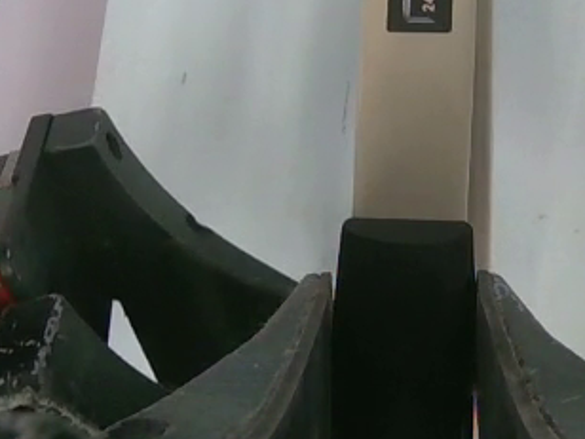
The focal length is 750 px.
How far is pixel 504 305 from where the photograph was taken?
120 mm

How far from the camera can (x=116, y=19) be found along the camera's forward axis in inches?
20.64

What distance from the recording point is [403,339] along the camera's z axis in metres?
0.14

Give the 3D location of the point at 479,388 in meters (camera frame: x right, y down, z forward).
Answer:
(0.032, 0.029, 0.125)

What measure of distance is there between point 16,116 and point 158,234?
0.41 metres

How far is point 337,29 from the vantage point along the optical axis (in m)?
0.37

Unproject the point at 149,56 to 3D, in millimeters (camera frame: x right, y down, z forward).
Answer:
(-90, -104, 493)

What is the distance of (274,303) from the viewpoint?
0.679 ft

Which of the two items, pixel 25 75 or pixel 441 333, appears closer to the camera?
pixel 441 333

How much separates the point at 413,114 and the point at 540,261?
16.2 cm

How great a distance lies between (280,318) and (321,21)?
0.29 meters

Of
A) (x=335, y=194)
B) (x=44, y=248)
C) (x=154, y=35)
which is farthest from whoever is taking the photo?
(x=154, y=35)

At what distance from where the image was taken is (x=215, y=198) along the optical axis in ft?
1.42

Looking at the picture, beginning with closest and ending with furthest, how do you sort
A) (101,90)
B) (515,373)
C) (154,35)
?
(515,373)
(154,35)
(101,90)

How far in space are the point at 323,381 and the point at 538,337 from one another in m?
0.04

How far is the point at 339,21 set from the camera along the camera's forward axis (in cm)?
37.3

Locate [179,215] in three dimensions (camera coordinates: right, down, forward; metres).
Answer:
(-0.029, -0.001, 0.202)

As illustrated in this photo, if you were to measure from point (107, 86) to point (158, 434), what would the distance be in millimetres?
478

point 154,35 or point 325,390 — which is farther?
point 154,35

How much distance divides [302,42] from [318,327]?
294mm

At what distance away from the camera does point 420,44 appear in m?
0.15

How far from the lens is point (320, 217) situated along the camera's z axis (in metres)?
0.37
